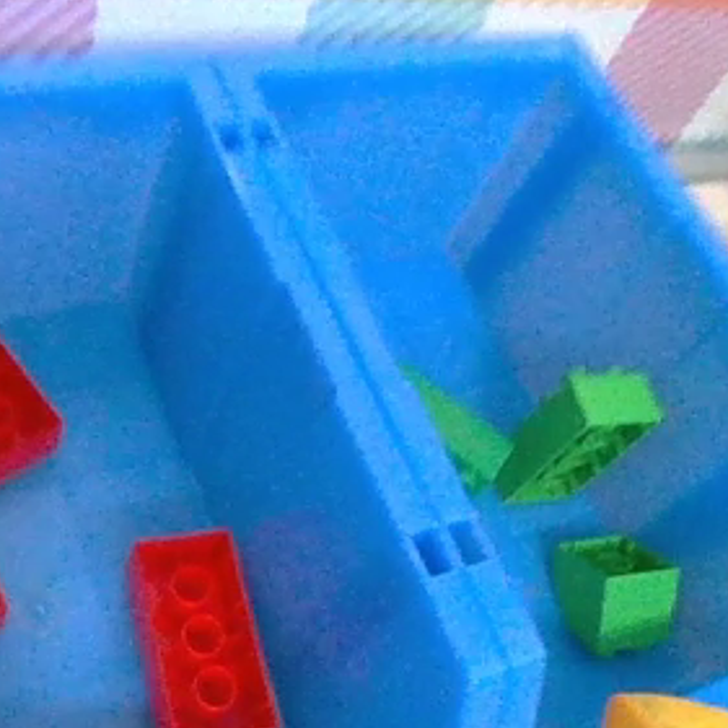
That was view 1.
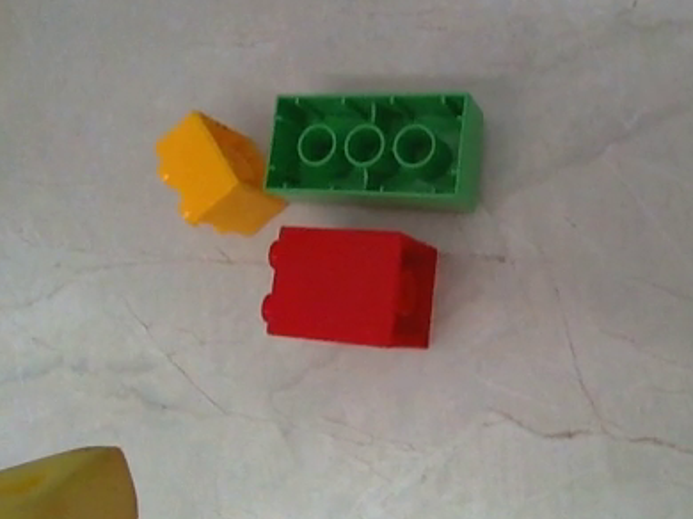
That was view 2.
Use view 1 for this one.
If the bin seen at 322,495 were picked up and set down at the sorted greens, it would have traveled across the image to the right.
